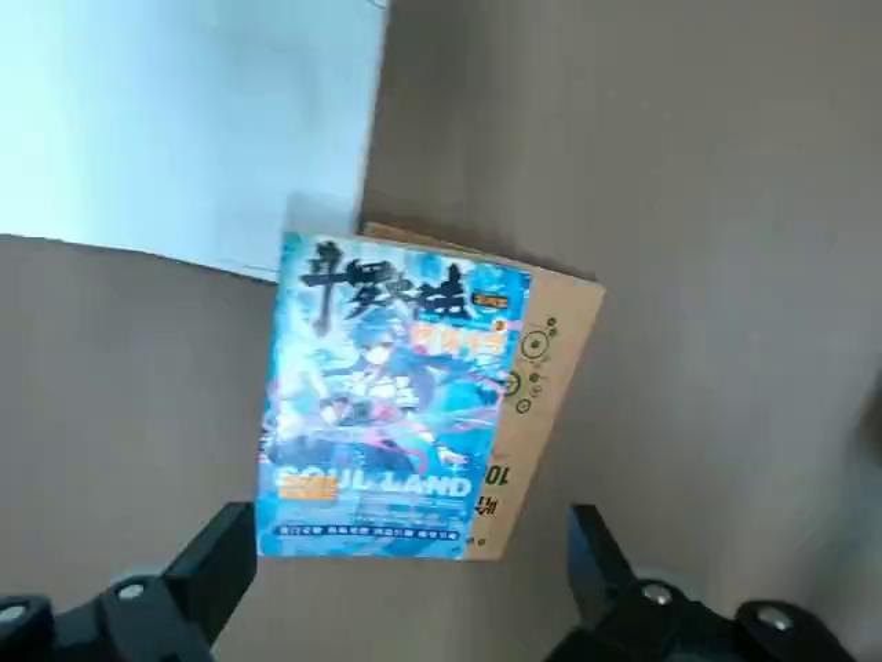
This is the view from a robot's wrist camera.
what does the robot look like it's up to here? reaching for stacked books or boxes
how wide would u say the book at pixel (393,400) is
No need to be exact. Use a full sentence. The real-world width of the book at pixel (393,400) is close to 14 cm.
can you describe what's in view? a bright blue cover with anime-style art and the words soul land sits on top of a tan, cardboard-colored item, on a plain grayish-brown surface. a large pale blue-white sheet or panel fills the upper left corner. two black gripper fingers poke in from the bottom left and bottom right.
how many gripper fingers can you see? there are two gripper fingers.
